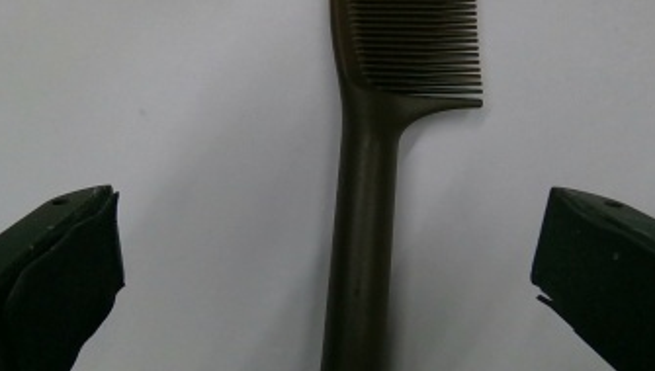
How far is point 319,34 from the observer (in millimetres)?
162

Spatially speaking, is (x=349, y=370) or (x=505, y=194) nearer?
(x=349, y=370)

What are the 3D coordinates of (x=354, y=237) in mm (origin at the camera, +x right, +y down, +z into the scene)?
(8, 16, 128)

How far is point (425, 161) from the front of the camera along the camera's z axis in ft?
0.48

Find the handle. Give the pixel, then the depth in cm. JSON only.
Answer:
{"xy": [362, 258], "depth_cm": 12.6}

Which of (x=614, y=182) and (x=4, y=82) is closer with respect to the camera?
(x=614, y=182)

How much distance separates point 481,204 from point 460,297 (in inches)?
1.22

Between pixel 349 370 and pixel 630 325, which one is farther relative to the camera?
pixel 349 370

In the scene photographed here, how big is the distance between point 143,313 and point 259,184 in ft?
0.21

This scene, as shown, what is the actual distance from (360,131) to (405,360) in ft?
0.24

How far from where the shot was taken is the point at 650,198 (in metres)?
0.14

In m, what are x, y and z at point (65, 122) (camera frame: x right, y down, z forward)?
(-0.110, -0.027, 0.171)

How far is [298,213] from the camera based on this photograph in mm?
149

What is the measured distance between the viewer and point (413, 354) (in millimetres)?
135

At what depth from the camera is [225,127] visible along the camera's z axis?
160 mm

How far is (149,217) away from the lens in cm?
15.7

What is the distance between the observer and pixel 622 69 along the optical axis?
14.5 centimetres

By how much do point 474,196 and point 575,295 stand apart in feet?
0.21
